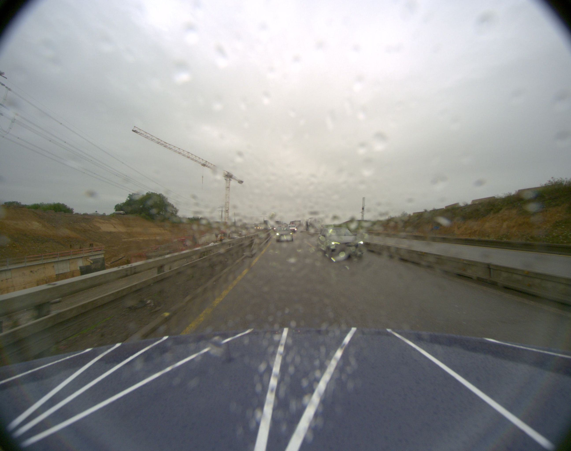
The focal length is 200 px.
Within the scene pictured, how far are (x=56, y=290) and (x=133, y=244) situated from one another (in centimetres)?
4041

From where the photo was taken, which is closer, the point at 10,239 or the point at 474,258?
the point at 474,258

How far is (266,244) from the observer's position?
18560 mm

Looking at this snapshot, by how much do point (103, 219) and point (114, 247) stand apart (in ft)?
72.2

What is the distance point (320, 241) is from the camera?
11855mm

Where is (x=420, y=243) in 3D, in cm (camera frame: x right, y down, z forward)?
(1062, 127, 1587)

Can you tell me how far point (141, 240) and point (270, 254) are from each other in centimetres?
7987

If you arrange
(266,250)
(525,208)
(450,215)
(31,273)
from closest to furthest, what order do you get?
1. (266,250)
2. (525,208)
3. (450,215)
4. (31,273)

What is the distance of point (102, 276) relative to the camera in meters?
39.7

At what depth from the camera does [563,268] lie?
694 centimetres

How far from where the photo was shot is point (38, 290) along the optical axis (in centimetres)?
2978

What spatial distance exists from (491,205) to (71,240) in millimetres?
80889

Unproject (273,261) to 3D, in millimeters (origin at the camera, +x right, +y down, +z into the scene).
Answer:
(-601, 1612, 9570)

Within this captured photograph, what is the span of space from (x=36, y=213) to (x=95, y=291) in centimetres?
7713

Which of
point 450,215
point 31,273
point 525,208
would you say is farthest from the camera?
point 31,273

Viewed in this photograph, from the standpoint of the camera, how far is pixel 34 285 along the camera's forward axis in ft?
96.8

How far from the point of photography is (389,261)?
903cm

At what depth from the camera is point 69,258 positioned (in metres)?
34.2

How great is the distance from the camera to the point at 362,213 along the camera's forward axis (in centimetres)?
7614

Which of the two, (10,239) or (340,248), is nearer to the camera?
(340,248)

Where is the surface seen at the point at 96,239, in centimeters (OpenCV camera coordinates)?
(-5779, 363, 6103)

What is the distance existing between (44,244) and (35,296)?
11.0m

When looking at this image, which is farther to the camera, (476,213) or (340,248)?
(476,213)
